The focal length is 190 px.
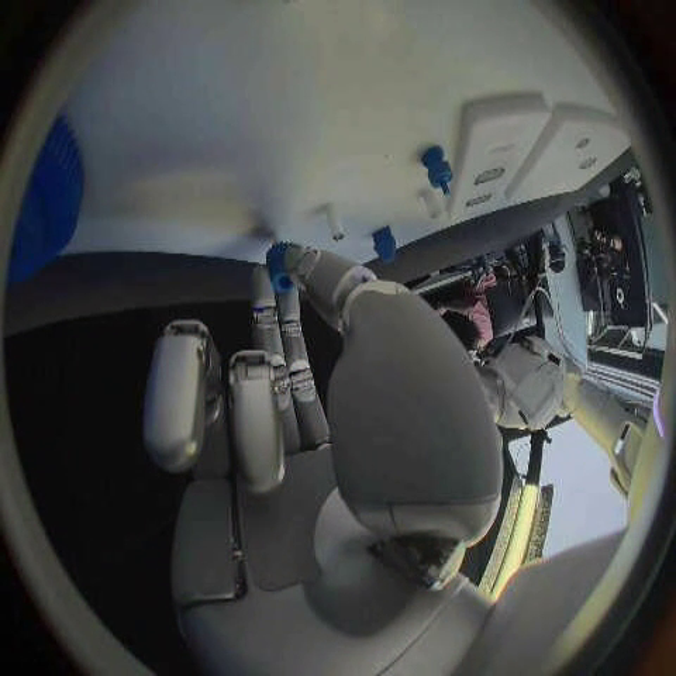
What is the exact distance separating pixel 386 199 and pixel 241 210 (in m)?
0.098

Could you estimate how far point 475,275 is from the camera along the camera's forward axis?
3.723 ft

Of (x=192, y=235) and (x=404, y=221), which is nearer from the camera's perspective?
(x=192, y=235)

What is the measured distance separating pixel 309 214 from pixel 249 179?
0.050 m

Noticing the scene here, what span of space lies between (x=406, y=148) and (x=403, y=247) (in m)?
0.172

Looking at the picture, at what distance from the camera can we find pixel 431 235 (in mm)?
218

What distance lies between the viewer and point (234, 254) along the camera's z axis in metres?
0.127

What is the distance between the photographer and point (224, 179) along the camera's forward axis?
0.065 meters

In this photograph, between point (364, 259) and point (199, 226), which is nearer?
point (199, 226)

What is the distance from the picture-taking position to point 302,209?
10.8 cm

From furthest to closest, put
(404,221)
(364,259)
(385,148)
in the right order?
(364,259), (404,221), (385,148)

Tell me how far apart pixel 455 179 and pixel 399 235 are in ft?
0.317

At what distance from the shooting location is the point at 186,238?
8.6cm

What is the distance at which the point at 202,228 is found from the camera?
0.282ft

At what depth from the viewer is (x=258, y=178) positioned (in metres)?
0.073

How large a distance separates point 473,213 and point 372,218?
0.408ft

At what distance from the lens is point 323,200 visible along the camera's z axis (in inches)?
4.16

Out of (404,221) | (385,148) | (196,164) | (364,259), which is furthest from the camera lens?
(364,259)

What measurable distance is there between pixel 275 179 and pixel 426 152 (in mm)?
83

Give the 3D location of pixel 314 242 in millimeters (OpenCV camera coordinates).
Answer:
(-15, -66, 156)

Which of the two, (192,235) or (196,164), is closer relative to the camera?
(196,164)

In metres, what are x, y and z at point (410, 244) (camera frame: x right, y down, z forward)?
(0.105, -0.102, 0.233)

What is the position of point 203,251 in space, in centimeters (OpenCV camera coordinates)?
(-8.6, -4.7, 10.5)
